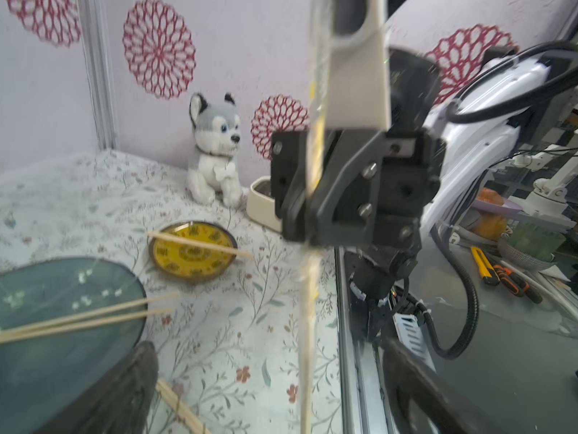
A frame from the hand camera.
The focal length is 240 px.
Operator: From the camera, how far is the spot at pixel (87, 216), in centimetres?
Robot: The spot at pixel (87, 216) sits about 45.8 centimetres away.
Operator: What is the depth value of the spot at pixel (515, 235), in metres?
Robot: It's roughly 0.653 metres from the lens.
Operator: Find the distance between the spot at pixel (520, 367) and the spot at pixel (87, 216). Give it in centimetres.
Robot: Best guess: 78.8 centimetres.
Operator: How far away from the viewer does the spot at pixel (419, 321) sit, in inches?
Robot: The camera is 16.7 inches from the spot at pixel (419, 321).
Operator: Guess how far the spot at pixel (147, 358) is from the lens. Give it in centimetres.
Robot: 8.3 centimetres or so.
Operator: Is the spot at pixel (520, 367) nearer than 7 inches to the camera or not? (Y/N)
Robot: N
